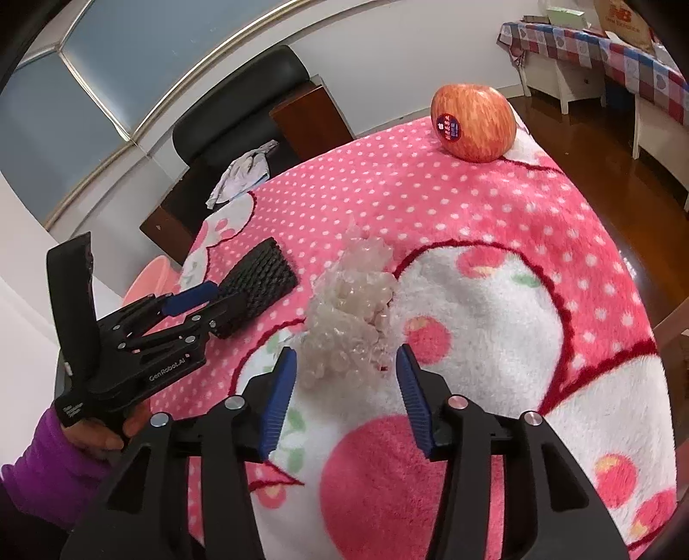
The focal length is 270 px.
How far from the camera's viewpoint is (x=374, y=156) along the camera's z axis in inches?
11.17

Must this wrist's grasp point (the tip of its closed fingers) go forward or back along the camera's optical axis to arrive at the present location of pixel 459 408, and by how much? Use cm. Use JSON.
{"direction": "back", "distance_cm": 5.8}

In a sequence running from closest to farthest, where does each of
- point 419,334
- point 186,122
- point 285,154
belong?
1. point 419,334
2. point 285,154
3. point 186,122

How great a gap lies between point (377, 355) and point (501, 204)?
0.463 ft

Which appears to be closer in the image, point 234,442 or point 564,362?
point 234,442

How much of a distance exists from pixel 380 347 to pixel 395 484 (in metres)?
0.080

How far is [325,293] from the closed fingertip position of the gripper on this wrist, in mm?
42

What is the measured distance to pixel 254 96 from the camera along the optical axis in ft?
3.224

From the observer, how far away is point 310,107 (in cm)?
63.2

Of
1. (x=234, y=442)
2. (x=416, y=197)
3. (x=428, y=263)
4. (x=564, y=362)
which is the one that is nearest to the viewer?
(x=234, y=442)

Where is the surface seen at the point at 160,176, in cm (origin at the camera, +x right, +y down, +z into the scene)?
(-121.0, -70.7, 133.4)

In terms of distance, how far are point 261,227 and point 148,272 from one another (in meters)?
0.325

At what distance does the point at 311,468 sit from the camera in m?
0.126

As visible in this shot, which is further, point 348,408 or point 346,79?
point 346,79

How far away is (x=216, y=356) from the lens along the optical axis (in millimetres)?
223

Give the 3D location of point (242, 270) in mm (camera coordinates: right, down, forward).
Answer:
(-99, -14, 244)

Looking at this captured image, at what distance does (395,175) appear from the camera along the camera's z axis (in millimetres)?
249

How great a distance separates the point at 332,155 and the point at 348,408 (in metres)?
0.302

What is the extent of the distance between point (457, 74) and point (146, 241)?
202.1 cm

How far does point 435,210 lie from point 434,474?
183 millimetres

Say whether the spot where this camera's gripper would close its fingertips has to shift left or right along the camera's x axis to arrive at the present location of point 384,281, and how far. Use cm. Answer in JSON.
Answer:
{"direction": "right", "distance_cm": 2.2}

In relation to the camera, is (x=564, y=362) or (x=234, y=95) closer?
(x=564, y=362)

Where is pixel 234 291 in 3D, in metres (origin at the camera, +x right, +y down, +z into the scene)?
(-0.102, 0.007, 0.232)

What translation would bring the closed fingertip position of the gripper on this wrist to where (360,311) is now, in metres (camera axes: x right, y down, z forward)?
(0.008, -0.021, 0.021)

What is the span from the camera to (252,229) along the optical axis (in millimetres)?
327

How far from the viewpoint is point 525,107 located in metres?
1.014

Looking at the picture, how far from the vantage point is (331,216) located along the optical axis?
257 mm
